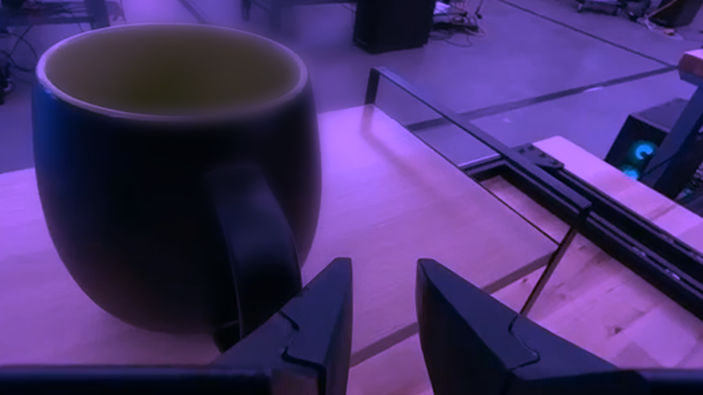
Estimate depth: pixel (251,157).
13.3 cm
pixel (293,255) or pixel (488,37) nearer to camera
pixel (293,255)
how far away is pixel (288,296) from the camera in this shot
11.8 cm
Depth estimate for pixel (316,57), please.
292.0 cm
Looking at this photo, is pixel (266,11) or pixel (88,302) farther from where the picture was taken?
pixel (266,11)
